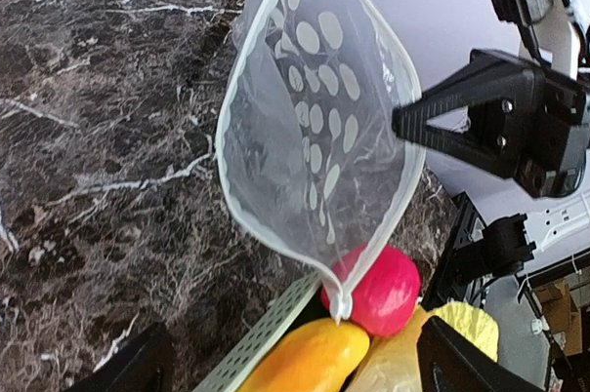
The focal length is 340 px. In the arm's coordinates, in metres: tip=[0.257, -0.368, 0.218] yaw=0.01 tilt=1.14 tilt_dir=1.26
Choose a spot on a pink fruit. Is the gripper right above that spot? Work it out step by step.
Pink fruit: at (386, 295)
Going straight down, the gripper lands at: (157, 352)
Gap right in the image ≈ 0.124 m
Gap up in the image ≈ 0.041 m
Image right, in the arm's axes = (cos(yaw), sin(yaw)) = (cos(0.01), sin(0.01)) = (1.000, 0.010)
Image up, in the arm's axes = (-sin(yaw), cos(yaw)) = (-0.010, 1.000)
Move = gap right · image right + gap up · image up = 0.124 · (1.000, 0.010) + 0.041 · (-0.010, 1.000) = (0.124, 0.042) m
Target = tip + move = (0.257, -0.368) + (0.124, 0.042) = (0.381, -0.326) m
Length of the move = √(0.124² + 0.042²) = 0.131 m
Lined up (within 0.02 m)? 0.131 ≥ 0.02, so no
